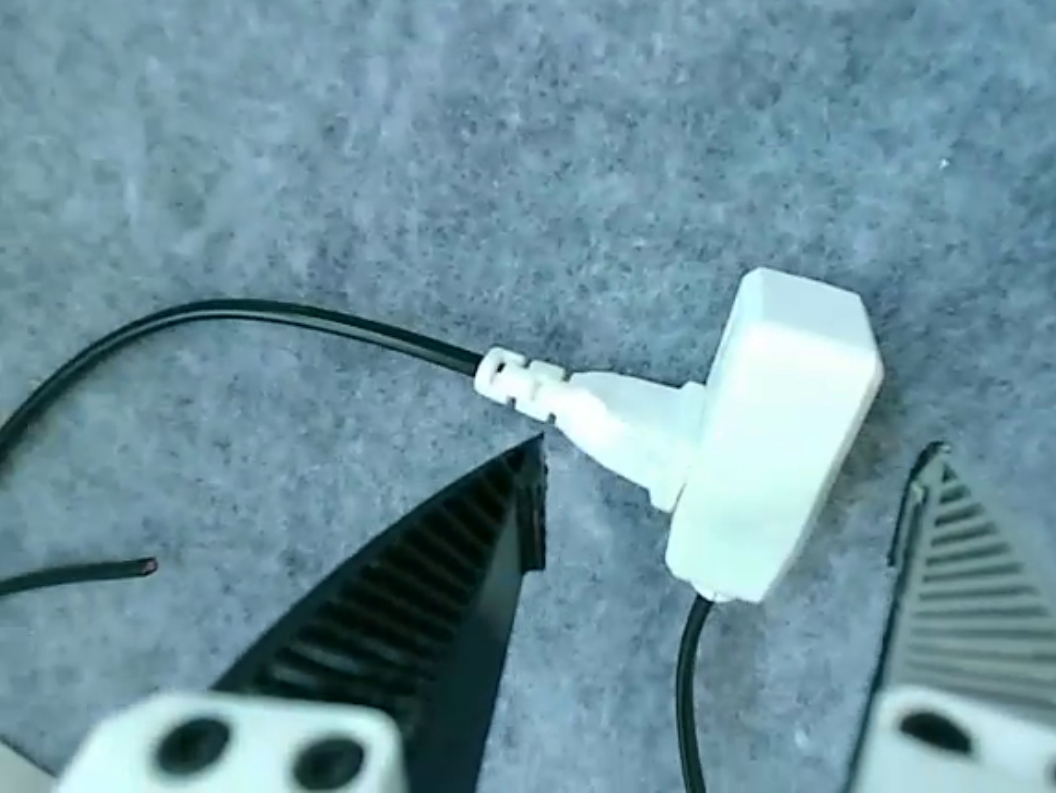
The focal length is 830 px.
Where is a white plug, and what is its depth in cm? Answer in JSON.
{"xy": [741, 452], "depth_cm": 12.9}
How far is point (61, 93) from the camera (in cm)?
14.6
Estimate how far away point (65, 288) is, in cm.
16.0
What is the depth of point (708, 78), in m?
0.133
